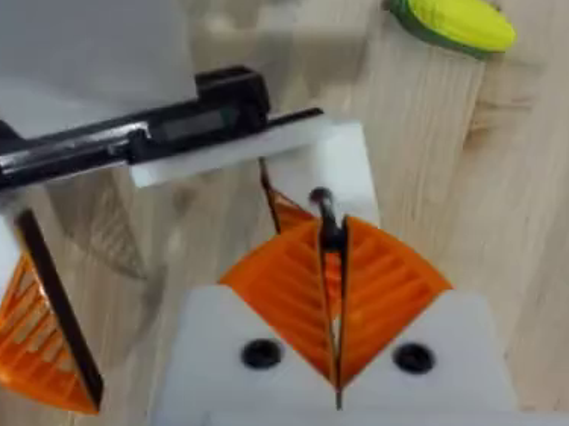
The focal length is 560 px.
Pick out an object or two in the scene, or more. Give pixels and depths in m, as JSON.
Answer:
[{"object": "yellow vegetable", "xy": [452, 18], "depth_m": 0.346}]

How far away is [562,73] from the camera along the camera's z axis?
0.39 meters

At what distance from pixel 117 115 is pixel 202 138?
0.091 ft

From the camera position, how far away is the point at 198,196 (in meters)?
0.39

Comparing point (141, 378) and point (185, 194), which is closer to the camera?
point (185, 194)

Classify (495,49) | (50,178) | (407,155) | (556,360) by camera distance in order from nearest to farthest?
(50,178)
(495,49)
(407,155)
(556,360)

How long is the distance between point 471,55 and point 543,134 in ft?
0.28

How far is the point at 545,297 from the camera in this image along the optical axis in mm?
445

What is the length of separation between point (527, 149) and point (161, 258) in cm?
28.2

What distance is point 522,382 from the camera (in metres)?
0.47

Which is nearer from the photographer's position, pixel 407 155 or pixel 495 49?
pixel 495 49

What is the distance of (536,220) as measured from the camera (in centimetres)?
42.4

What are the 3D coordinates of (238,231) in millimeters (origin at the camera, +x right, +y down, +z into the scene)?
(-32, 13, 402)

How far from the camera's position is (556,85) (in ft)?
1.30

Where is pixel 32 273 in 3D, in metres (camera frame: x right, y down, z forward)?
(-0.093, 0.023, 0.213)

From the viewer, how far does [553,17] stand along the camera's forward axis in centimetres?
38.1

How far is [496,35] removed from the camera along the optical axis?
0.36 metres

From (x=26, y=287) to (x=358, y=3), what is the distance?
269 millimetres
